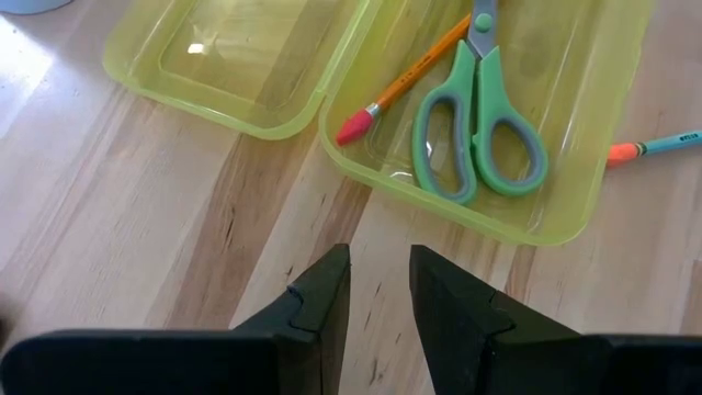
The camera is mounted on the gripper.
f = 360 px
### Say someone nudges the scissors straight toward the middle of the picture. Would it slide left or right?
Left

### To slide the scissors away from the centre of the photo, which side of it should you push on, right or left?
Left

